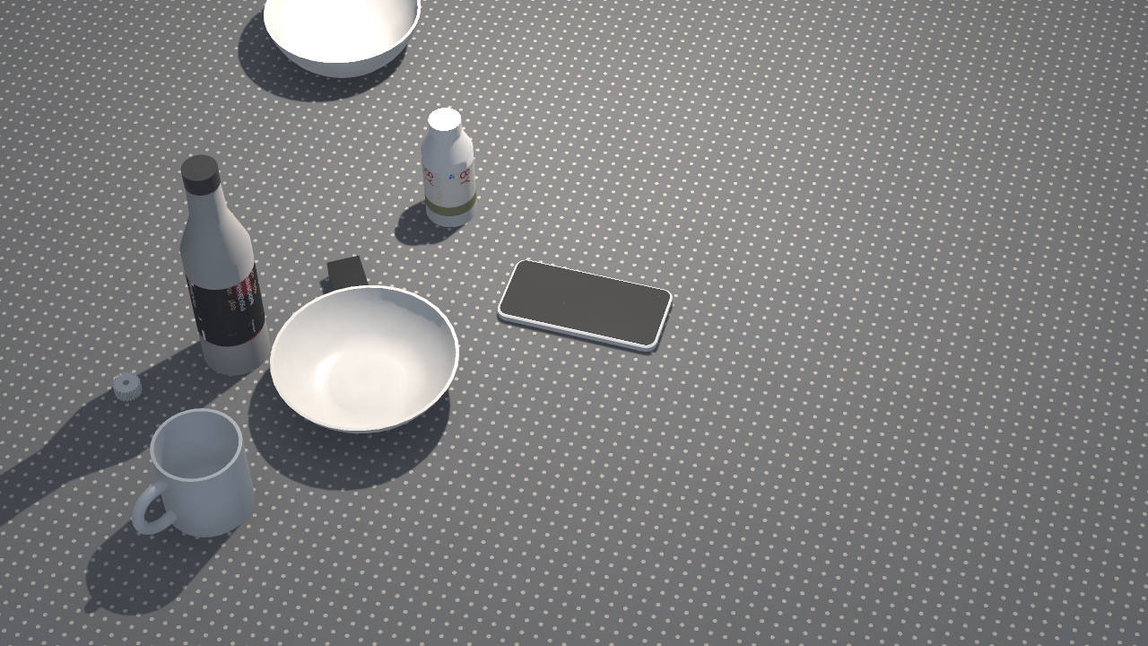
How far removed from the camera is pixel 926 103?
2.035m

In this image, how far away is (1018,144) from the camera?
1997mm

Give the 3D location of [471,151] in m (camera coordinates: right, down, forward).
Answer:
(-0.095, -0.158, 1.878)

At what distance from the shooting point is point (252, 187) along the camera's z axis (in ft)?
6.448

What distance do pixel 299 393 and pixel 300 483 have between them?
86mm

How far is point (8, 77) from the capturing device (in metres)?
2.069

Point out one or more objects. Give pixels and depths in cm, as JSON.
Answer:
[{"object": "bottle", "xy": [448, 170], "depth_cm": 187.2}, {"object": "bowl", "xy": [341, 32], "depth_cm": 210.4}]

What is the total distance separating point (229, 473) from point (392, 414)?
178 mm

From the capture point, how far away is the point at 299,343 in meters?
1.805

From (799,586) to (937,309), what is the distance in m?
0.333

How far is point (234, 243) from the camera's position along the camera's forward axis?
5.598 feet

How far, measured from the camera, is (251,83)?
206.0cm

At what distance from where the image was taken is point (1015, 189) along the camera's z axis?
1956 millimetres

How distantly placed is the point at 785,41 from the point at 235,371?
0.680 meters

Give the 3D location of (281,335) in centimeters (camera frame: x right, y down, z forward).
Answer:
(-25.7, 1.1, 178.9)

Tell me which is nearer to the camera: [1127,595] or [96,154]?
[1127,595]

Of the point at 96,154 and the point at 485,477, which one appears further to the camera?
the point at 96,154
